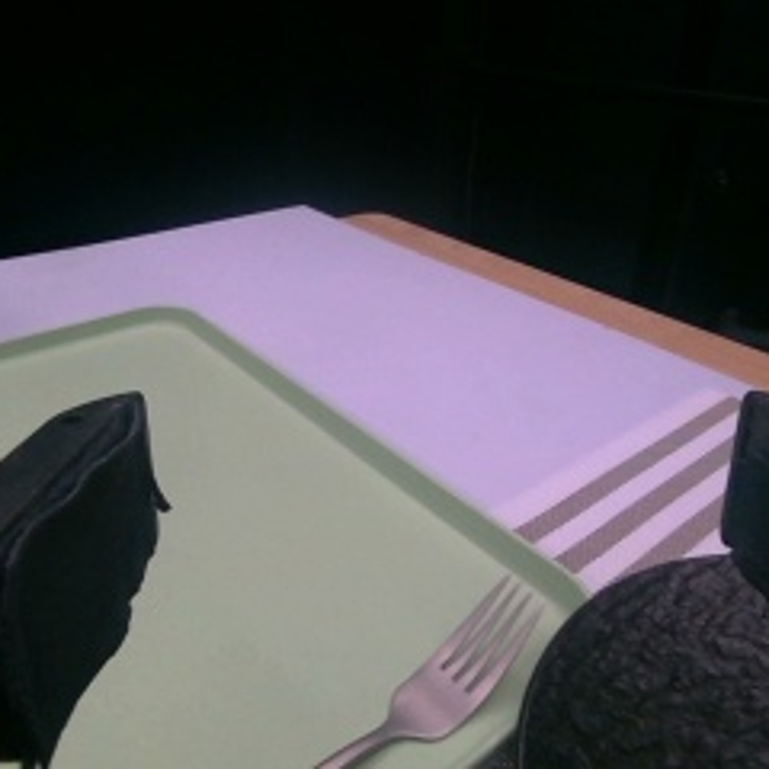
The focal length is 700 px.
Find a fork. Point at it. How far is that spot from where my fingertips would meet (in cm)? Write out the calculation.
Where the fingertips would meet: pixel (432, 424), depth ≈ 11.2 cm
Fork: pixel (453, 680), depth ≈ 23.8 cm
Forward = object depth - fingertip depth = 23.8 - 11.2 = 12.6 cm
Right of the fingertips ≈ 1.7 cm
Down from the fingertips ≈ 9.5 cm
Distance = √(forward² + right² + down²) = √(12.6² + 1.7² + 9.5²) = 15.9 cm
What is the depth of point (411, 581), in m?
0.279
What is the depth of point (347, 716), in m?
0.227
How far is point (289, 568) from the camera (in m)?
0.285
